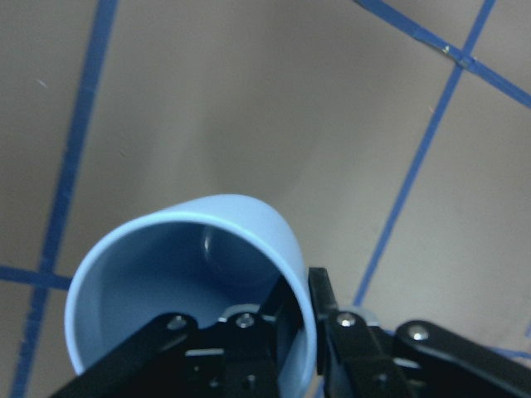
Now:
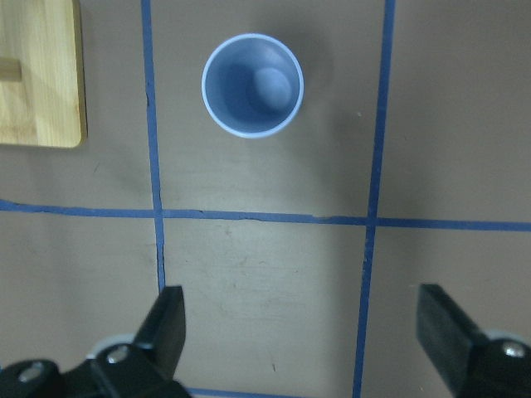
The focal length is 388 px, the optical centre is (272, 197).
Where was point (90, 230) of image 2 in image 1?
out of view
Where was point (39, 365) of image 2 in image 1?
on the gripper
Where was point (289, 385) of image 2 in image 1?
out of view
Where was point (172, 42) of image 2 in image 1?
out of view
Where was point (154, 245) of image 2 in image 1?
out of view
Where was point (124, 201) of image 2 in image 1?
out of view
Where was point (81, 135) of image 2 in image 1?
out of view
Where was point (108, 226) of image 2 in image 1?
out of view
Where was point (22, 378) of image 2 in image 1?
on the gripper
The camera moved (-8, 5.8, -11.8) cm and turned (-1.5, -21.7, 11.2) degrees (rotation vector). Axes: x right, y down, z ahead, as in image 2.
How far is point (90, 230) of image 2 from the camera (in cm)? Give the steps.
Same point in image 1: out of view, so can't triangulate
Estimated depth ≈ 45.3 cm
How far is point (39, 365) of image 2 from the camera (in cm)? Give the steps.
Same point in image 1: it moves with the camera, so can't triangulate
Estimated depth ≈ 9.4 cm
